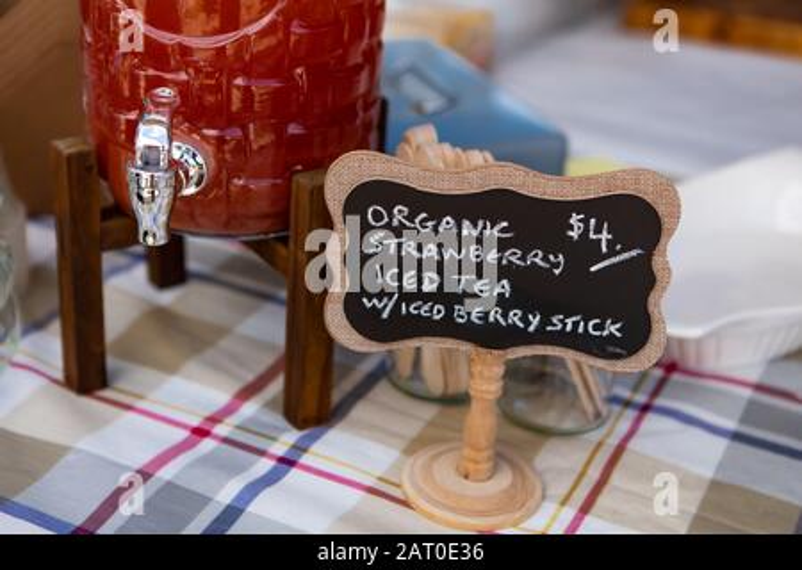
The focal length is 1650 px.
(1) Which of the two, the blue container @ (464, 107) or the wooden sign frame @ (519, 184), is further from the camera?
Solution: The blue container is further.
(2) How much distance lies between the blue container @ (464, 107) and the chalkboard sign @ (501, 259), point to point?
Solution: It comes to 39.2 cm.
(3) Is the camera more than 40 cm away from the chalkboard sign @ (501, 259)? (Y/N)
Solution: Y.
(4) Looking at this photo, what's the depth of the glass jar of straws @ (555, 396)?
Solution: It's 119.9 cm away.
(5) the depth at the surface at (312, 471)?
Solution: 110.6 cm from the camera.
